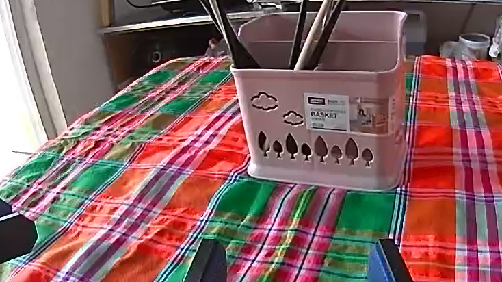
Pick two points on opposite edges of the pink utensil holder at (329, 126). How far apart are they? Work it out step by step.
Physical size ~ 14.7 cm
Edges: (238, 99), (404, 100)
Size in the image = sqrt((404 - 238)**2 + (100 - 99)**2) = 166 px
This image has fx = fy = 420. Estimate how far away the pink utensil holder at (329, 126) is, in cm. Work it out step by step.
Distance = focal length * physical size / size in the image = 420 * 14.7 / 166 = 37.2 cm
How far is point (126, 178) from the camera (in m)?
0.427
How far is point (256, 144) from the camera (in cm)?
40.0
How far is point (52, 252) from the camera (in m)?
0.324
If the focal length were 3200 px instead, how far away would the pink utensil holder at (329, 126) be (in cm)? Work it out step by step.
Distance = focal length * physical size / size in the image = 3200 * 14.7 / 166 = 283.4 cm
